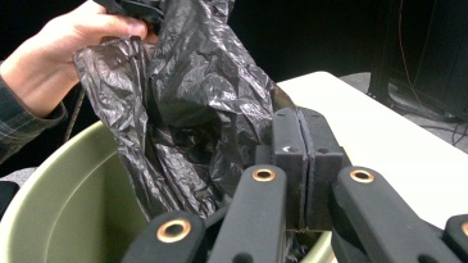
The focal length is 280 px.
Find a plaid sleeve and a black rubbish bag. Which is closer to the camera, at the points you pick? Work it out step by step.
Plaid sleeve: pixel (19, 126), depth ≈ 29.8 cm
Black rubbish bag: pixel (185, 99), depth ≈ 15.1 cm
Comparison: 15.1 < 29.8
Answer: black rubbish bag
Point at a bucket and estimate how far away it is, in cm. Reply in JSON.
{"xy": [75, 221], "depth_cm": 20.3}
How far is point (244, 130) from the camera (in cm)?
13.3
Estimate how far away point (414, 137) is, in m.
0.493
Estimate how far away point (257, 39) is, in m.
1.324
